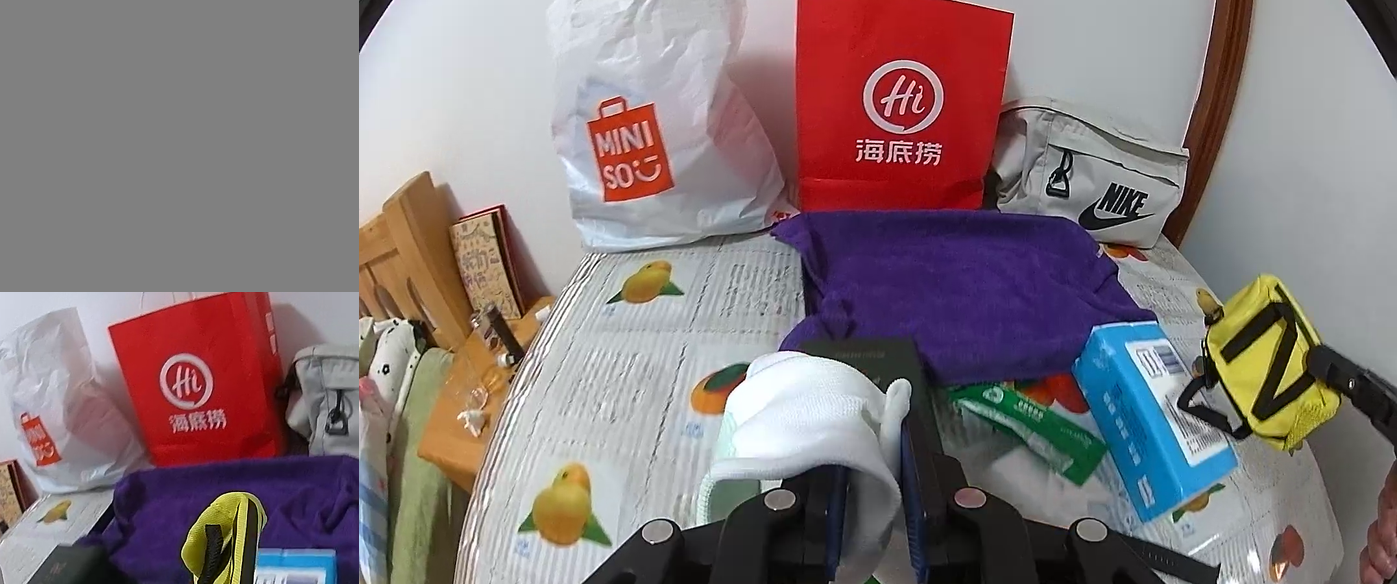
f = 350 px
Query: Is the spot at x=269, y=544 or is the spot at x=319, y=308 the farther one from the camera?
[A] the spot at x=319, y=308
[B] the spot at x=269, y=544
Result: A
Query: what is distance of the spot at x=244, y=438 to the camera
[A] 110 centimetres
[B] 52 centimetres
Result: B
Query: Straight-line distance, the spot at x=42, y=336 to the spot at x=319, y=308?
[A] 45 centimetres
[B] 22 centimetres
[C] 93 centimetres
Result: A
Query: Find the depth of the spot at x=42, y=336.
[A] 52 centimetres
[B] 86 centimetres
[C] 142 centimetres
[D] 235 centimetres
Result: A
Query: Depth to the spot at x=27, y=527, please.
[A] 563 centimetres
[B] 125 centimetres
[C] 265 centimetres
[D] 59 centimetres
Result: D
Query: Estimate how far from the lens the spot at x=290, y=296 is.
[A] 52 centimetres
[B] 24 centimetres
Result: A
Query: From this vantage point, how far off is the spot at x=323, y=339?
[A] 109 centimetres
[B] 53 centimetres
[C] 76 centimetres
[D] 37 centimetres
Result: B
Query: How far would I have to move to get from the spot at x=269, y=544 to the spot at x=290, y=296 in a straight line?
[A] 40 centimetres
[B] 28 centimetres
[C] 20 centimetres
Result: A
